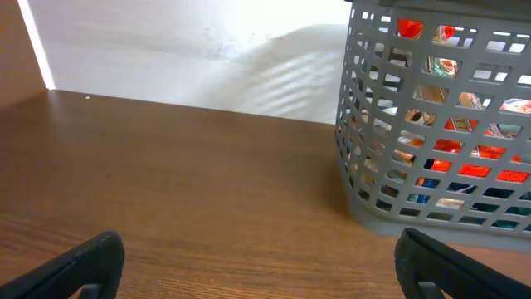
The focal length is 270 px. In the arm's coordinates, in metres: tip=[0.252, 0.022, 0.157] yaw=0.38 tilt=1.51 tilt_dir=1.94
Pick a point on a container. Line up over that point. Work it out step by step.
Container: pixel (364, 158)
Spot straight below the gripper: below the picture
Error right in the picture ~ 0.121 m
Error up in the picture ~ 0.193 m
Picture right, in the arm's axes = (cos(yaw), sin(yaw)) = (cos(0.38), sin(0.38)) = (0.929, 0.371)
Picture up, in the arm's axes = (-sin(yaw), cos(yaw)) = (-0.371, 0.929)
Move = error right * picture right + error up * picture up = 0.121 * (0.929, 0.371) + 0.193 * (-0.371, 0.929) = (0.041, 0.224) m
Target = tip + move = (0.252, 0.022) + (0.041, 0.224) = (0.293, 0.246) m
Length of the move = sqrt(0.041**2 + 0.224**2) = 0.228 m
Lined up to begin with (within 0.02 m)? 0.228 >= 0.02, so no
